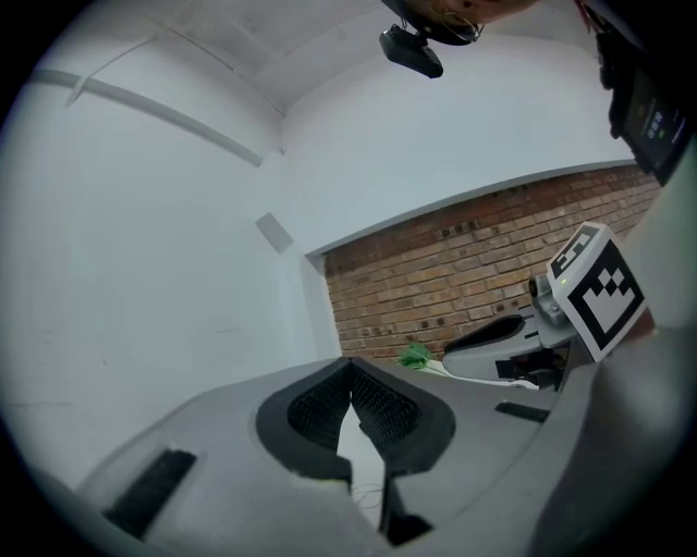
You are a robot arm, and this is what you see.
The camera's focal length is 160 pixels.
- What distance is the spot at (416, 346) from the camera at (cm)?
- 60.7 cm
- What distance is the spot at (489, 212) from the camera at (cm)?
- 62.3 cm
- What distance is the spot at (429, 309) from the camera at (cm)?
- 74.7 cm
